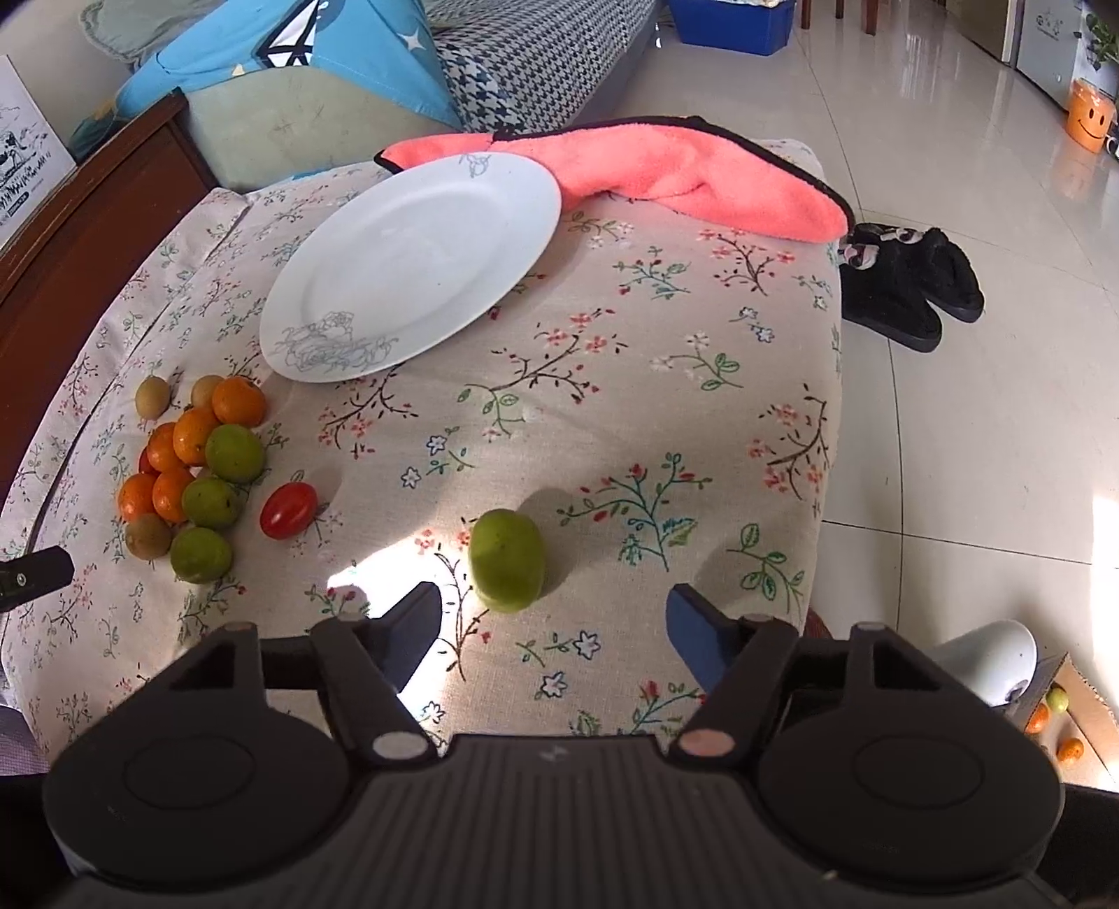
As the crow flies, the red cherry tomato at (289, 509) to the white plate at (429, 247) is 17.9 centimeters.
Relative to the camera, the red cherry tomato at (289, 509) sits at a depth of 20.7 centimeters.
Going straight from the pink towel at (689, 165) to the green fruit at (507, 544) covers 23.2 centimeters.
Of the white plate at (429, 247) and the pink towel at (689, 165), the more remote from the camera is the white plate.
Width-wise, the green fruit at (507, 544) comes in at 2.6 centimeters.
